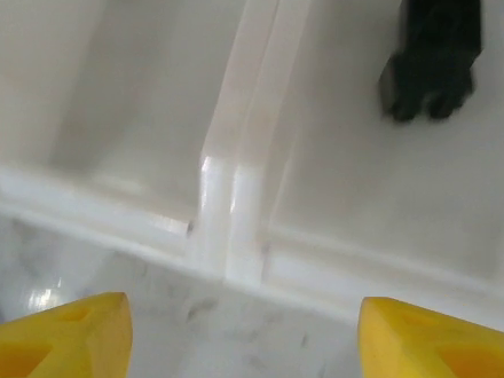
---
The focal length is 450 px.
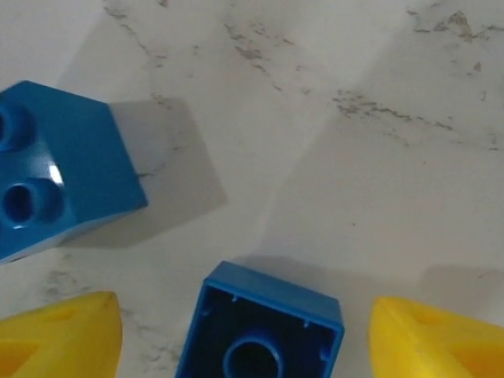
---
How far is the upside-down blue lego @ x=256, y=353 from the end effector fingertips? 1.4 centimetres
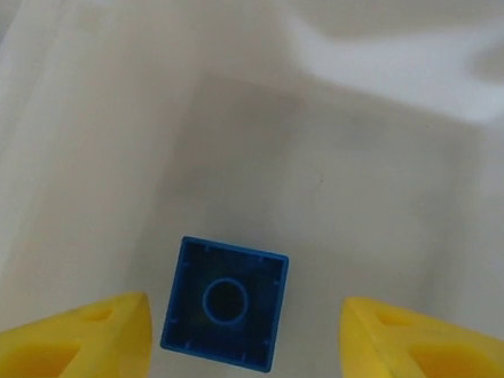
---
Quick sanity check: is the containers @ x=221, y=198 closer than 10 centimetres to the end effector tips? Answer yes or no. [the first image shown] yes
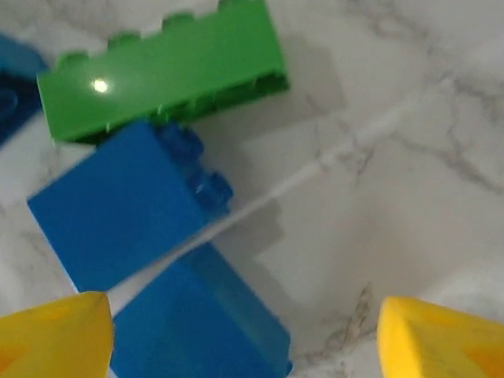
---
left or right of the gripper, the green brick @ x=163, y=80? left
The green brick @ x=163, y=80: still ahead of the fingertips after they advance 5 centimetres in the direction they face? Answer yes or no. no
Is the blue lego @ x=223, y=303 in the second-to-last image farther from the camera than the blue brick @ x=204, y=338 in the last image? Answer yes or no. yes
